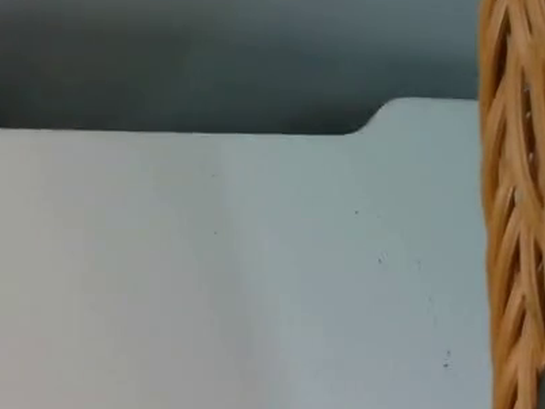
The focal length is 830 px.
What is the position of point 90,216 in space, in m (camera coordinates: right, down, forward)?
(-0.093, 0.006, 0.436)

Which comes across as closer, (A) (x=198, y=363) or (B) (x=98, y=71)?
(A) (x=198, y=363)

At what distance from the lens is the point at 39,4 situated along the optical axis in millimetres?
471

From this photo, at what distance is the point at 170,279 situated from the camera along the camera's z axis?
43.7 centimetres

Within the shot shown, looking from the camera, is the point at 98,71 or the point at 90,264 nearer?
the point at 90,264

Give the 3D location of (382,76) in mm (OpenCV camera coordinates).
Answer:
(79, -92, 592)

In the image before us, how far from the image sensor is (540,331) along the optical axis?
0.12 m

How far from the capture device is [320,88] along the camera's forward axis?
57.7 cm

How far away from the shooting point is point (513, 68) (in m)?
0.12

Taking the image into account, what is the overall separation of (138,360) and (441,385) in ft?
0.57

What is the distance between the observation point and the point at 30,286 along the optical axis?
1.340 ft

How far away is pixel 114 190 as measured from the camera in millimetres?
447

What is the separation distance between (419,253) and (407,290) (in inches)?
1.10

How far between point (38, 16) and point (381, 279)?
0.25 m

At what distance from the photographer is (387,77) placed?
59.4 centimetres

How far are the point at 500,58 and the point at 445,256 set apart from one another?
1.316 ft

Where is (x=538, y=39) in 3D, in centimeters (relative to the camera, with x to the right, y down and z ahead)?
(3.7, -2.3, 11.3)

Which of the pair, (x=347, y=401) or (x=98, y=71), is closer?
(x=347, y=401)

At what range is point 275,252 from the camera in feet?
1.54

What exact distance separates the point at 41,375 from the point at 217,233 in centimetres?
11.8

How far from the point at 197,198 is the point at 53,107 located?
0.14 m
